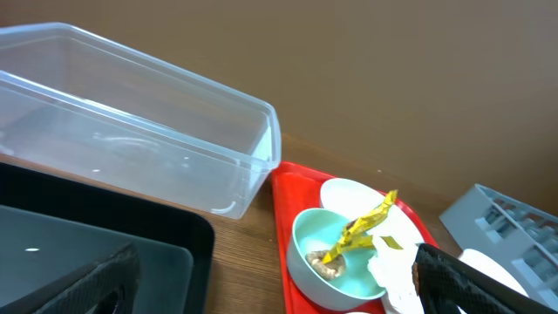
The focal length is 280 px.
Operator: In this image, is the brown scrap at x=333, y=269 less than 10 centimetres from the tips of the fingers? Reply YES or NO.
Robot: NO.
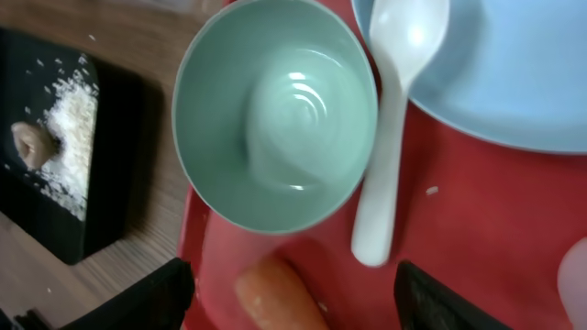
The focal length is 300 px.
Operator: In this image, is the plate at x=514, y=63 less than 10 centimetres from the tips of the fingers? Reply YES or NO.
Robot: NO.
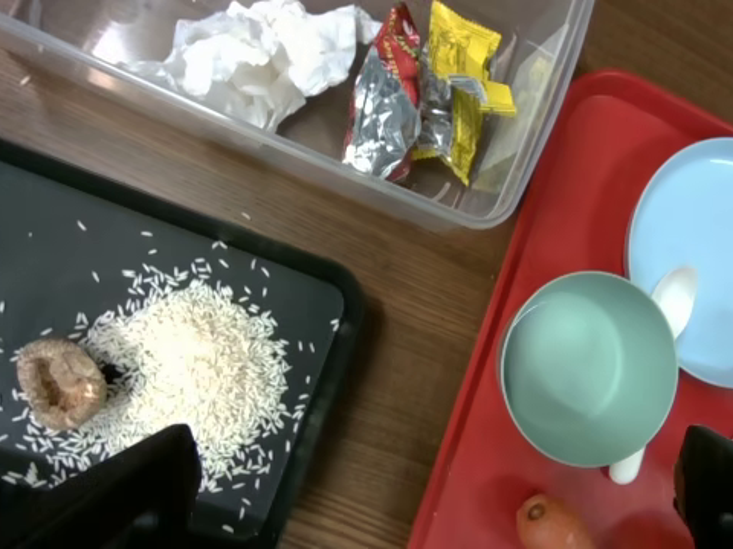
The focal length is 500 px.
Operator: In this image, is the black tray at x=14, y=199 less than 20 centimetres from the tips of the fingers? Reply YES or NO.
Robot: NO.
